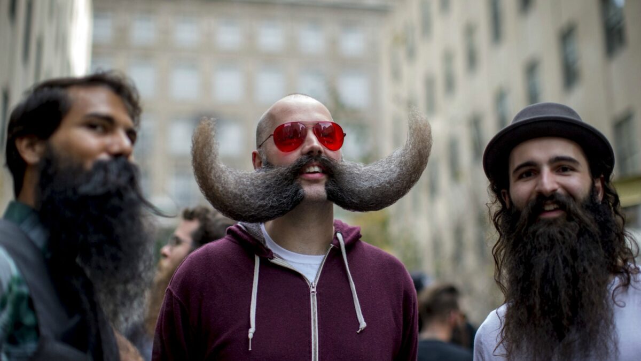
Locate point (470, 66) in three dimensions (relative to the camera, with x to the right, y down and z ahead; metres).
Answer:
(5.05, -3.83, 23.67)

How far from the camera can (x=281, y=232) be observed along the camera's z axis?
3.30 m

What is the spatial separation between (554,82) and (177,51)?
3763 centimetres

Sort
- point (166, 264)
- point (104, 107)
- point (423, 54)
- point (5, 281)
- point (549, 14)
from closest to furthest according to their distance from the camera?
1. point (5, 281)
2. point (104, 107)
3. point (166, 264)
4. point (549, 14)
5. point (423, 54)

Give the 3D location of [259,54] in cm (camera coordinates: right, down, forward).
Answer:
(-447, -925, 5181)

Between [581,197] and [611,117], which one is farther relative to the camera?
[611,117]

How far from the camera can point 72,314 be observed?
264cm

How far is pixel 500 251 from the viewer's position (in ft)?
12.2

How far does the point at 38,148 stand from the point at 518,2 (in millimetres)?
19256

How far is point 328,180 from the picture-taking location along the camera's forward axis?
3250 mm

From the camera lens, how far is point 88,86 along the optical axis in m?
3.04

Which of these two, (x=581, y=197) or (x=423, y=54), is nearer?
(x=581, y=197)

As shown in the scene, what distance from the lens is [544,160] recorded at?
3.36m

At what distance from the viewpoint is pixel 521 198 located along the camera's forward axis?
3410 millimetres

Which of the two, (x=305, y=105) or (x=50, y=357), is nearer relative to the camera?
(x=50, y=357)

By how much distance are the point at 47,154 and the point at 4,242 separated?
47 cm

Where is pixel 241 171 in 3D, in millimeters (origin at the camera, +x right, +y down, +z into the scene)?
(-378, -43, 3354)

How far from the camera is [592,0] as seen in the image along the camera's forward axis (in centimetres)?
1594

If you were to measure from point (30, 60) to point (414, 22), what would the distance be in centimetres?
1804

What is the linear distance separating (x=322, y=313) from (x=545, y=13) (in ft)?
56.3

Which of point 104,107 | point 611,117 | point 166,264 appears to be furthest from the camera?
point 611,117

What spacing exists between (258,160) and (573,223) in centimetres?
154

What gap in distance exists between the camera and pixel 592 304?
10.2ft
